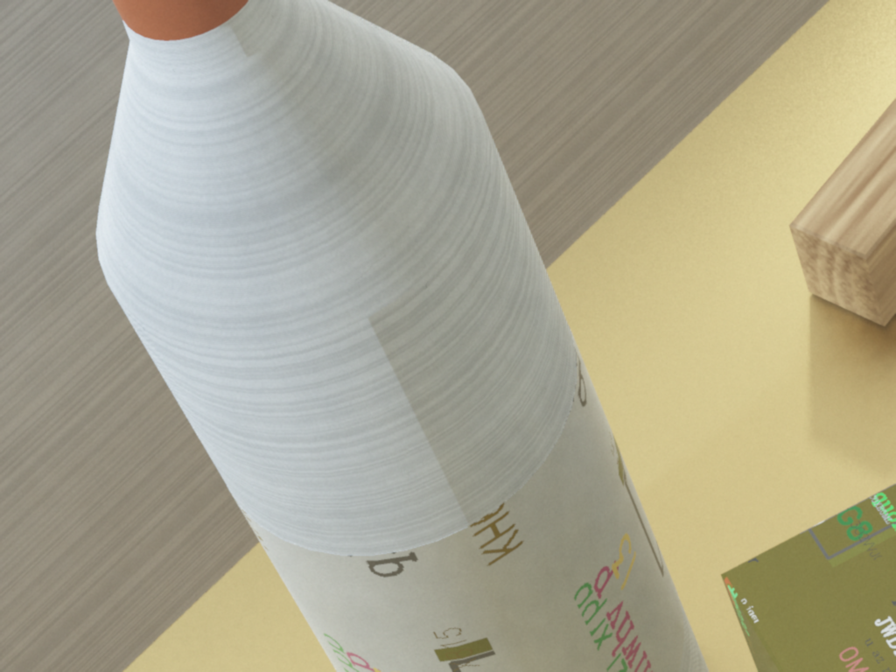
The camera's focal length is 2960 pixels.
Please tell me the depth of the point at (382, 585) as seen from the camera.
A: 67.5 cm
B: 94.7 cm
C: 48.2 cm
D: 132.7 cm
A
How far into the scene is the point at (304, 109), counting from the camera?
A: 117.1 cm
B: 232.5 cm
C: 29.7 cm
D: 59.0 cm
D
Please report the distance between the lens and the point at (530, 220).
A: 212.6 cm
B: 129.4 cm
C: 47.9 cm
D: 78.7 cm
B
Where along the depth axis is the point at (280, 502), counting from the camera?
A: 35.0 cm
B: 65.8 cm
B
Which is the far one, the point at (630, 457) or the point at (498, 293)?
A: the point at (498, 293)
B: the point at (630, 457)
B
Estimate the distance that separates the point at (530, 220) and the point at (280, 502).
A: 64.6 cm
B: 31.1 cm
A
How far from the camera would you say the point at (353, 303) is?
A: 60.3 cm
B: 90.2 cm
A
